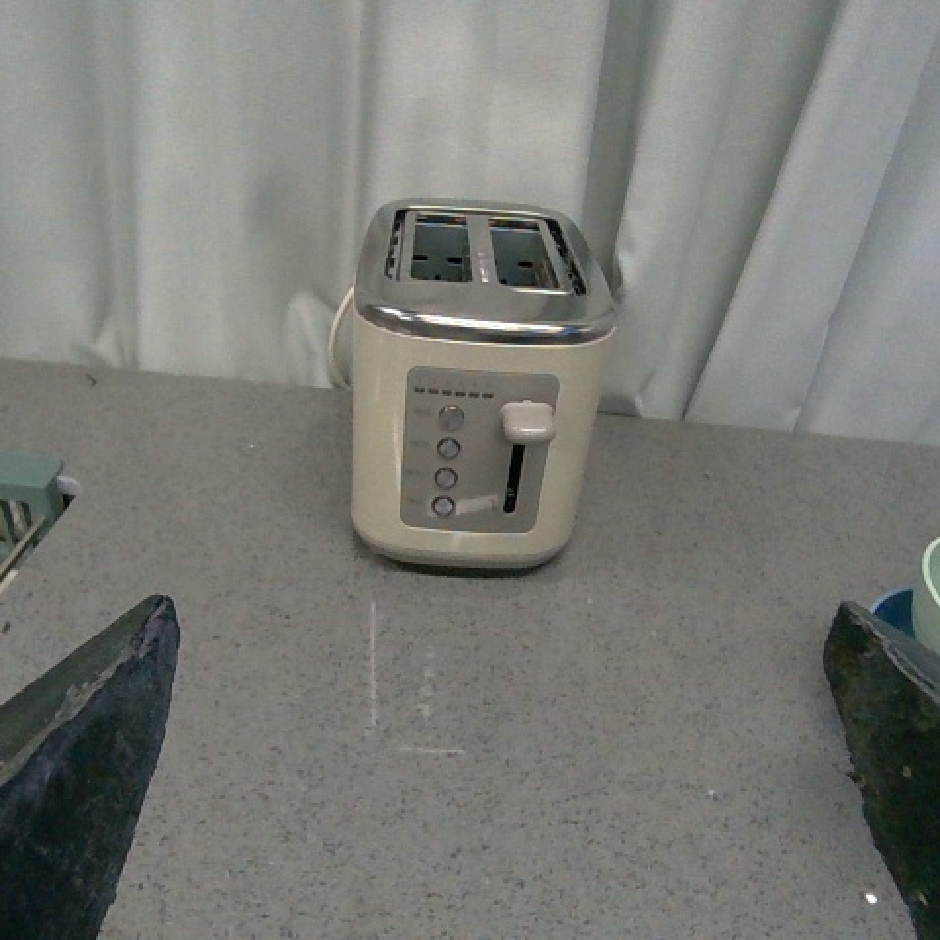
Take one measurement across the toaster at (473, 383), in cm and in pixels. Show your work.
Physical size ≈ 14.1 cm
Edges: (352, 380), (599, 387)
Size in pixels = √((599 - 352)² + (387 - 380)²) = 247 px
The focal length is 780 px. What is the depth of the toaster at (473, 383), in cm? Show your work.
Depth = focal length · physical size / size in pixels = 780 · 14.1 / 247 = 44.5 cm
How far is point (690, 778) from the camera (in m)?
0.394
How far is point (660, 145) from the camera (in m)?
0.571
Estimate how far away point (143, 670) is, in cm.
8.7
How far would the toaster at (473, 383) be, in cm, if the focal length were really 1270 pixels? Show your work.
Depth = focal length · physical size / size in pixels = 1270 · 14.1 / 247 = 72.5 cm
